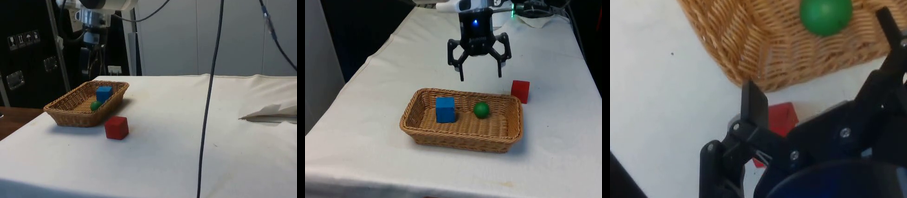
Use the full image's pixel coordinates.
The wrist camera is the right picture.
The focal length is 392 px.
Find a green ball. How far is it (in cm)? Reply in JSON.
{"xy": [825, 9], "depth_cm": 31.9}
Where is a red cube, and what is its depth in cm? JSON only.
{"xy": [779, 123], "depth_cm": 40.7}
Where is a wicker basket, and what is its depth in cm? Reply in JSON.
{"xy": [729, 17], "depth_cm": 35.5}
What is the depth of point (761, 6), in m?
0.36
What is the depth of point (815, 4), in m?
0.32
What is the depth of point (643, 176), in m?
0.55
